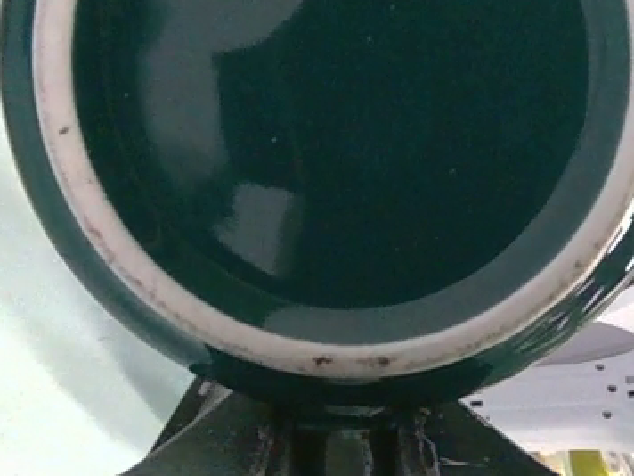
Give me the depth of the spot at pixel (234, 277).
Approximately 8.8 cm.
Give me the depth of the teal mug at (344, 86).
Approximately 8.2 cm.
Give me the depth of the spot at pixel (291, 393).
Approximately 9.1 cm.
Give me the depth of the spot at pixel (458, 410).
Approximately 9.6 cm.
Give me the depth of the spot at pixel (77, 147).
Approximately 8.4 cm.
